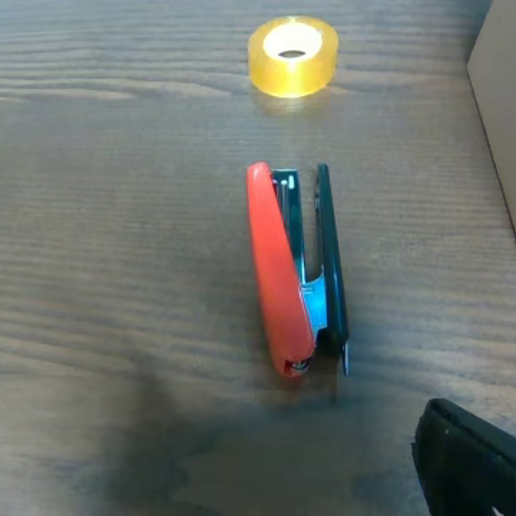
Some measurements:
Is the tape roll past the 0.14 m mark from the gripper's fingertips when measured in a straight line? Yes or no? Yes.
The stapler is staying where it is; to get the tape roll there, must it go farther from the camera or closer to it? Closer.
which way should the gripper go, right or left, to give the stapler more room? Left.
